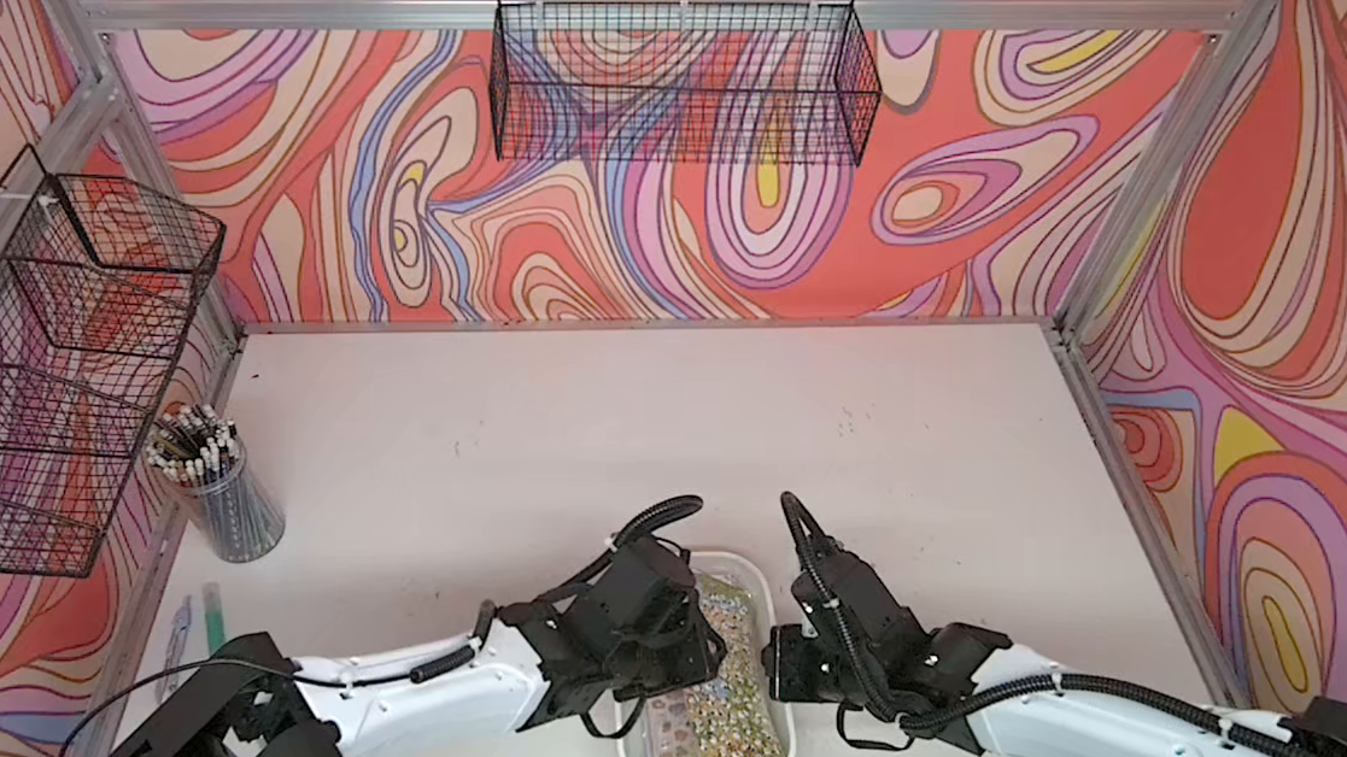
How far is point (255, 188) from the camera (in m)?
1.092
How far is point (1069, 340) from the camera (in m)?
1.261
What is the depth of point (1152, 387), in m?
1.091
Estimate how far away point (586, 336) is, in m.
1.260
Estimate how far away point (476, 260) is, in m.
1.184
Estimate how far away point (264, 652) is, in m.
0.485
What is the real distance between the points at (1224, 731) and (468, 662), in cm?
43.2
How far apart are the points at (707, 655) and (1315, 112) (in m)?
0.768
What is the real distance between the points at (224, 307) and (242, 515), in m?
0.387
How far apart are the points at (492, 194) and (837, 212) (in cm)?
44.1
